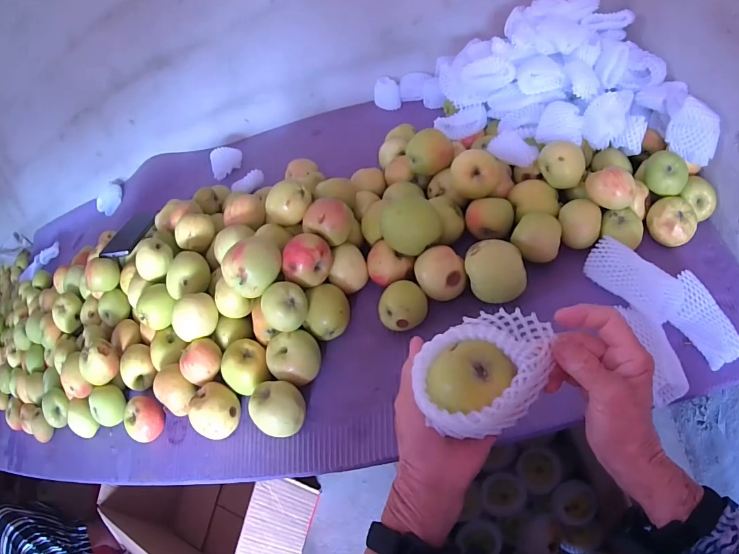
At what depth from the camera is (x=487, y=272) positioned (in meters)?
0.459

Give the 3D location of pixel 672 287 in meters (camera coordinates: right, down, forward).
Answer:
(0.331, 0.005, 0.379)

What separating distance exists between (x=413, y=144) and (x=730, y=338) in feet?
1.619

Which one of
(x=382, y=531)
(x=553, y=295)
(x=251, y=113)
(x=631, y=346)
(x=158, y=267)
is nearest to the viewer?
(x=631, y=346)

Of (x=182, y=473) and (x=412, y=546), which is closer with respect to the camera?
(x=412, y=546)

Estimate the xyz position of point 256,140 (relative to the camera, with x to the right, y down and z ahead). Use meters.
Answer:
(-0.300, -0.339, 1.006)

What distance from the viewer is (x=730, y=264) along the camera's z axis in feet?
1.369

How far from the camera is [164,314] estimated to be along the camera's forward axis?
1.815 feet

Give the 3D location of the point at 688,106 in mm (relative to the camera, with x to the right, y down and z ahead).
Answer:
(377, -232, 385)

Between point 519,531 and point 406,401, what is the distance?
488 mm

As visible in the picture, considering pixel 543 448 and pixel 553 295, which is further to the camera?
pixel 543 448

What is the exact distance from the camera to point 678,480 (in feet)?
0.674

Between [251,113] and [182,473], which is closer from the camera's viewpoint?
[182,473]

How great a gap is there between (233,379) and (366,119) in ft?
2.061

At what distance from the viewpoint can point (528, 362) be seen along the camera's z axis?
0.266 m

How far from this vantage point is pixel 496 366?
27.5 centimetres

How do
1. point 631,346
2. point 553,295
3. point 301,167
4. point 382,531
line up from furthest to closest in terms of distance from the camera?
point 301,167 → point 553,295 → point 382,531 → point 631,346

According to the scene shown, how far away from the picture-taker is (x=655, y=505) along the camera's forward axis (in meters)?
0.213

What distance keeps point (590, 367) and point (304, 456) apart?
1.074 feet

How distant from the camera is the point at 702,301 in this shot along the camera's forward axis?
36.7 centimetres

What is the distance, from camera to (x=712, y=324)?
1.162 ft

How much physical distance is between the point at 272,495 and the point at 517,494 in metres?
0.414

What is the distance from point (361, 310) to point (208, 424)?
24.1 cm
